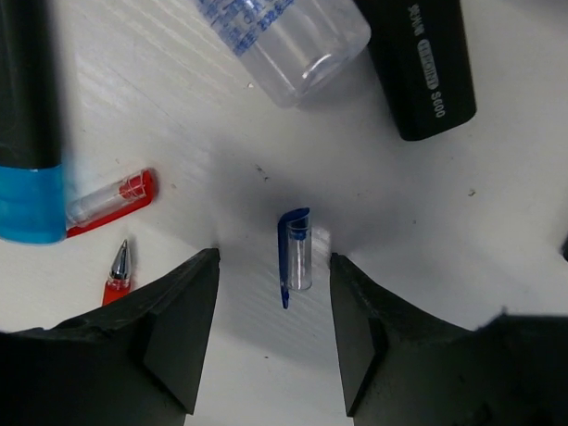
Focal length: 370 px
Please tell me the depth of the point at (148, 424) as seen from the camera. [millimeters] Depth: 80 millimeters.
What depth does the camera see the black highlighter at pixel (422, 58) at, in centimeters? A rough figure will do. Looks like 10 centimeters.
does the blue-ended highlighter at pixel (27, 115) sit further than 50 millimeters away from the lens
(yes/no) yes
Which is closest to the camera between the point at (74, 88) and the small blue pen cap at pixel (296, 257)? The nearer one is the point at (74, 88).
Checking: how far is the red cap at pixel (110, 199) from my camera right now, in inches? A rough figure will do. It's roughly 5 inches from the lens.
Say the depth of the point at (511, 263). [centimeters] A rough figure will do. Roughly 15 centimeters from the viewpoint.
